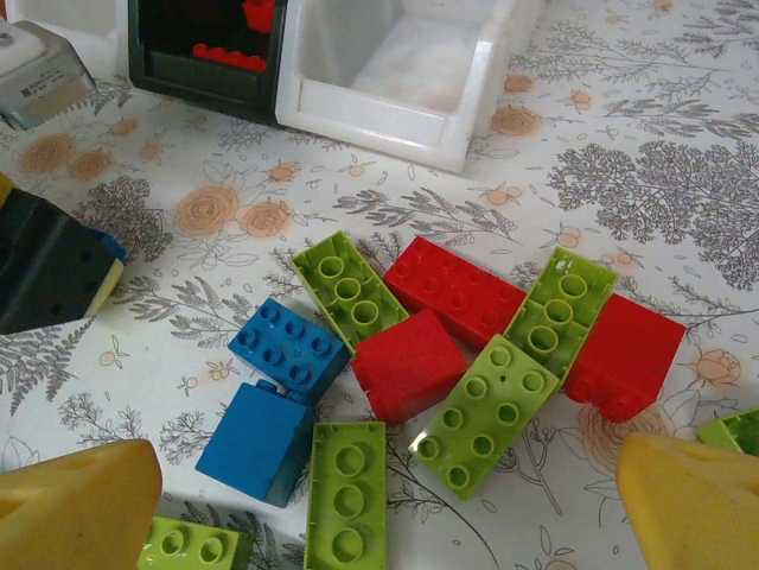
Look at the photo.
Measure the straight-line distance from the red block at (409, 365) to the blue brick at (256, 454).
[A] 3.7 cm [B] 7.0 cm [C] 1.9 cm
B

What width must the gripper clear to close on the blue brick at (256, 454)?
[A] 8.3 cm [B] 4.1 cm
B

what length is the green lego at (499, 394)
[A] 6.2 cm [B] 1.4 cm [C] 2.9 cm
A

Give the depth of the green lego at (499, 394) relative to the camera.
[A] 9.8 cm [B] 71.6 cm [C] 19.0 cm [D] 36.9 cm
C

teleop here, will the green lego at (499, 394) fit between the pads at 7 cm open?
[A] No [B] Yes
B

